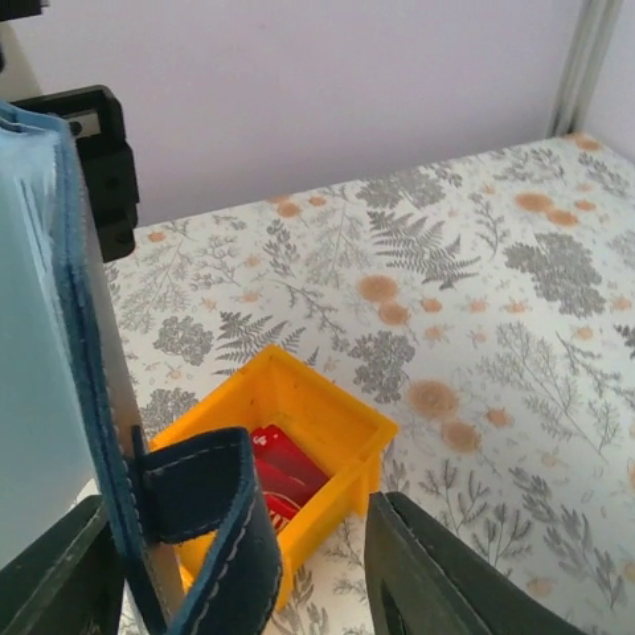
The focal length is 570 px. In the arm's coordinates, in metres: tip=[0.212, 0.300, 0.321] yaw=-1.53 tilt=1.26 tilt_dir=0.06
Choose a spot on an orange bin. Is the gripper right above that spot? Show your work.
Orange bin: pixel (278, 393)
Spot straight below the gripper: (252, 524)
Error right in the image ≈ -0.002 m
Error up in the image ≈ 0.245 m
Image right, in the arm's axes = (cos(yaw), sin(yaw)) = (cos(-1.53), sin(-1.53)) = (0.041, -0.999)
Image up, in the arm's axes = (-sin(yaw), cos(yaw)) = (0.999, 0.041)
Move = error right * image right + error up * image up = -0.002 * (0.041, -0.999) + 0.245 * (0.999, 0.041) = (0.245, 0.012) m
Goal = tip + move = (0.212, 0.300) + (0.245, 0.012) = (0.457, 0.312) m
Length of the move = sqrt(0.245^2 + 0.012^2) = 0.245 m
Lined up (within 0.02 m)? 0.245 >= 0.02, so no
